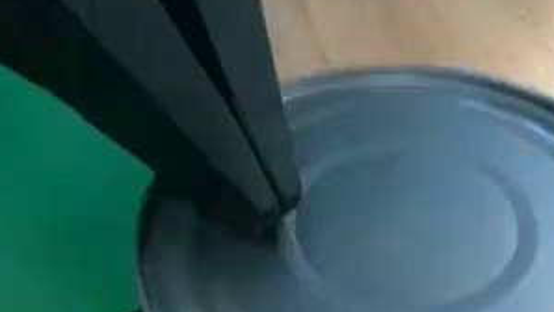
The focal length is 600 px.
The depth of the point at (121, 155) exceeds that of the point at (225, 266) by 0.259 meters.
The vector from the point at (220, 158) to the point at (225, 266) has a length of 0.016 meters.
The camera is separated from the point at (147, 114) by 0.089 meters.
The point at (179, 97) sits 0.089 meters from the camera.
